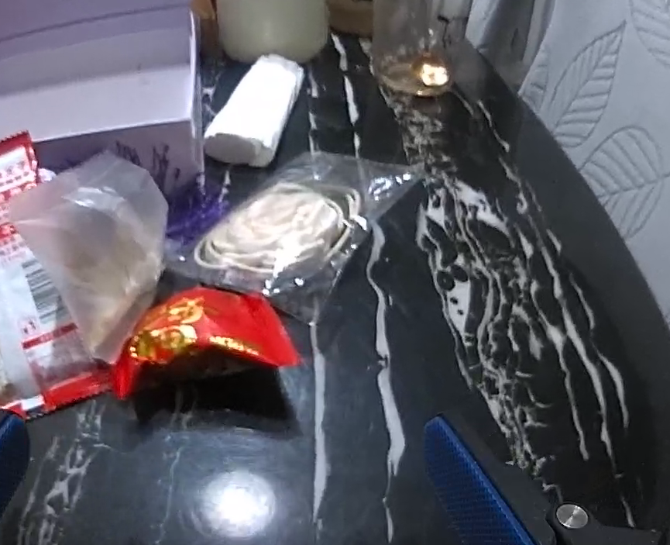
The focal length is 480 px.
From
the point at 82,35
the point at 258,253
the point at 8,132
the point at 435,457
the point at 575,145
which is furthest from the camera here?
the point at 575,145

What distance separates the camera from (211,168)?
0.282 meters

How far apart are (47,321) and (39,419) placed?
0.138 ft

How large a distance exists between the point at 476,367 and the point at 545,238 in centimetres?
11.1

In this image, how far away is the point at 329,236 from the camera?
217mm

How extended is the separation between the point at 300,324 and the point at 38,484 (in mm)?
130

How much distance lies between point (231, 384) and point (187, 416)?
0.073 feet

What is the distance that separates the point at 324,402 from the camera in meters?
0.184

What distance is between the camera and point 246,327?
0.172 meters

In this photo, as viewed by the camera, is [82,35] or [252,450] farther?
[82,35]

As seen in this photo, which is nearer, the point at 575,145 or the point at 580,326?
the point at 580,326

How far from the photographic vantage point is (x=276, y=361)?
0.163 metres

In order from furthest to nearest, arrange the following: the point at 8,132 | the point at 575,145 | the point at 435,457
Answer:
the point at 575,145, the point at 8,132, the point at 435,457

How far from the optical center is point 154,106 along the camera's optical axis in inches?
12.98

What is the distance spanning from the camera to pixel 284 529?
0.486 feet

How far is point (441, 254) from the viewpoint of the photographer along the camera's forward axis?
0.249 m

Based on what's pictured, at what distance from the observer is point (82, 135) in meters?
0.202

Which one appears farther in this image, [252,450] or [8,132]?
[8,132]

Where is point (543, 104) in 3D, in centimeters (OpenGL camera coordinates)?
(21.2, 16.0, -41.9)

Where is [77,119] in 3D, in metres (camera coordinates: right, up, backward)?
(-0.192, 0.120, -0.314)

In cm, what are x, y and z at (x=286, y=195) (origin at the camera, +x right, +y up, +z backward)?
(-2.4, 3.9, -24.0)

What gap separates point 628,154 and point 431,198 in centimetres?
20.1

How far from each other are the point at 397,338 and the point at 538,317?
0.258 ft
